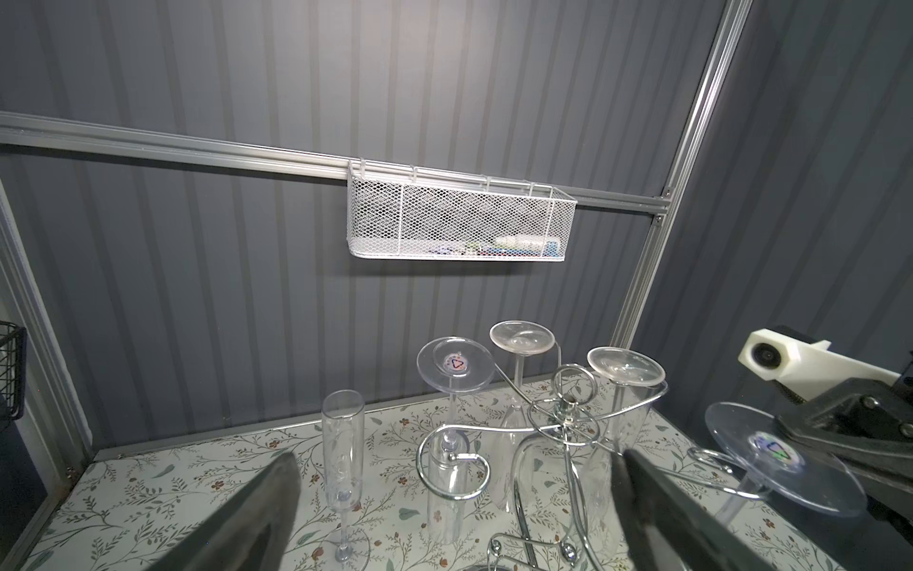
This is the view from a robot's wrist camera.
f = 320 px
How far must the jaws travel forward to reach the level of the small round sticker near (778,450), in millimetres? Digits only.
65
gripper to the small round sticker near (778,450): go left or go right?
right
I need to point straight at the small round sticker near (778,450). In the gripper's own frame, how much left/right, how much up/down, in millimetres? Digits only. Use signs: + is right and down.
(192, 79)
